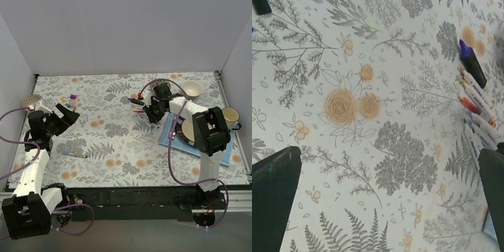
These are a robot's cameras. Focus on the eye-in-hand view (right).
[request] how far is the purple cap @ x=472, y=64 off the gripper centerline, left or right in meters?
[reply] 0.130 to the right
